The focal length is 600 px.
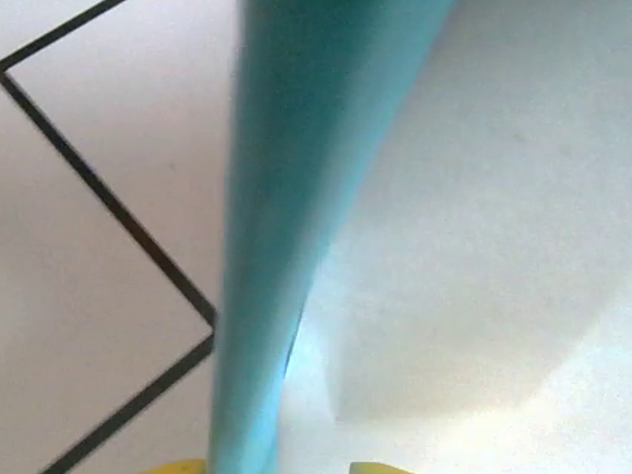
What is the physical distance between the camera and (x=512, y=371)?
0.474ft

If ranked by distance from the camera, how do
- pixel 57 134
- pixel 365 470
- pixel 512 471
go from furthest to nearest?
pixel 57 134, pixel 512 471, pixel 365 470

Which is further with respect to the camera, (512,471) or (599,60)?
(599,60)

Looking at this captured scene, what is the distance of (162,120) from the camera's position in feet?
0.53

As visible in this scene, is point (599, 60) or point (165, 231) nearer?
point (165, 231)

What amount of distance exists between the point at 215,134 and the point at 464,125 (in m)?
0.07

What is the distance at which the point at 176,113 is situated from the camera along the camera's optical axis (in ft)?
0.54

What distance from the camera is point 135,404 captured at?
5.10 inches

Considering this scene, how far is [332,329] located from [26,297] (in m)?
0.07

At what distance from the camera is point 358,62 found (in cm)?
15.7

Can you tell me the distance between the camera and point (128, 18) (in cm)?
17.4

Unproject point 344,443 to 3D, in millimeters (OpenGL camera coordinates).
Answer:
(6, -47, -132)

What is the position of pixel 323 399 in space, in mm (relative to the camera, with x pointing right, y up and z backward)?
(2, -38, -136)

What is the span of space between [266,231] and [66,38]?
8.4 centimetres

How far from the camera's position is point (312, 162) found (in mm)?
153

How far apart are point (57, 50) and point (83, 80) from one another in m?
0.01

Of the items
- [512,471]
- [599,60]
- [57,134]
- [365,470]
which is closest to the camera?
[365,470]

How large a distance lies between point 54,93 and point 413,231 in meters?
0.10

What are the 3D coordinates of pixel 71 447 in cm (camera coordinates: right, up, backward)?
(-5.4, -4.6, -12.4)

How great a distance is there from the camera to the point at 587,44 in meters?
0.19

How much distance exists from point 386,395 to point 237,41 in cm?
10.8

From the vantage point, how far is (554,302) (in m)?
0.15
